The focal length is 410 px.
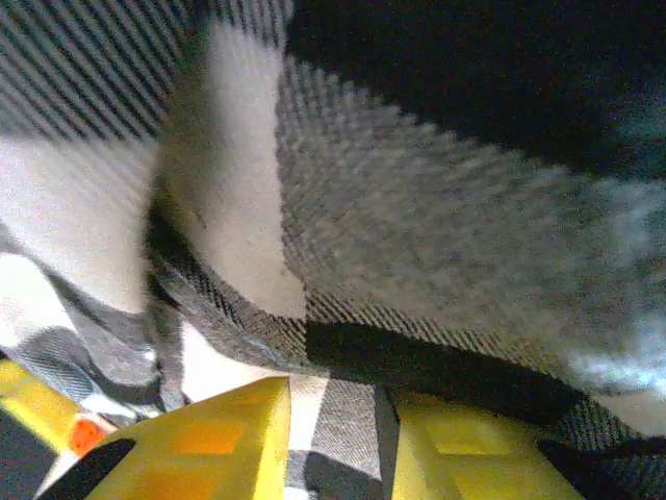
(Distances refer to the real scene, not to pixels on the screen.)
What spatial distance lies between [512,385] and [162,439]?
0.06m

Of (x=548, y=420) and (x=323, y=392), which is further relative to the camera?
(x=323, y=392)

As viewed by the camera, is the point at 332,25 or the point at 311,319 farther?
the point at 311,319

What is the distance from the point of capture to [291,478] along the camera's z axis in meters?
0.12

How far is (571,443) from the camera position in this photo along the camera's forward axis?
6.1cm

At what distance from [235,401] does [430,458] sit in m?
0.04

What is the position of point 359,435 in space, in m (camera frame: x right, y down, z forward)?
(0.006, 0.041, 0.091)

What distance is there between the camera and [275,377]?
8.8 centimetres

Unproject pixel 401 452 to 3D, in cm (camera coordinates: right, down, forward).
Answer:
(1.2, 3.4, 6.8)

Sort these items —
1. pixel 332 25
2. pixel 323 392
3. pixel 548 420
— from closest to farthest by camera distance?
1. pixel 332 25
2. pixel 548 420
3. pixel 323 392

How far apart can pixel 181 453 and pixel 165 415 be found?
0.01m

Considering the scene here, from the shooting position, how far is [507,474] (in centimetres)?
5.7

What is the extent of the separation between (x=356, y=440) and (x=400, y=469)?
0.02 m

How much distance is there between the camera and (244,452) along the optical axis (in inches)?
2.37

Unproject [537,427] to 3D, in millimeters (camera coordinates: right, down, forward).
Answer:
(34, 29, 67)

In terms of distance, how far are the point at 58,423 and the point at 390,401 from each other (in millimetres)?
175

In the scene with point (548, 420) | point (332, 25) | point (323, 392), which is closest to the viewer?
point (332, 25)

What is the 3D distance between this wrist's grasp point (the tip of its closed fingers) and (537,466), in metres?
0.05

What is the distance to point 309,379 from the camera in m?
0.09

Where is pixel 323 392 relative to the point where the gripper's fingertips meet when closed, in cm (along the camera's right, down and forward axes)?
(-0.3, -0.3, -0.7)

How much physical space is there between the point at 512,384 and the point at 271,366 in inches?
1.82

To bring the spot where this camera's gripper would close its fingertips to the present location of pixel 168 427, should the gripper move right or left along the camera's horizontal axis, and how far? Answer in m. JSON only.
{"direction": "left", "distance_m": 0.028}

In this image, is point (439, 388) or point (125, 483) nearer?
point (125, 483)

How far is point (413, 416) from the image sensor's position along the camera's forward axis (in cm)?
7.1

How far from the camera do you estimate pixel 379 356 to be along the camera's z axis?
7.2 cm

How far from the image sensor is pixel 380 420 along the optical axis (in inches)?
3.42
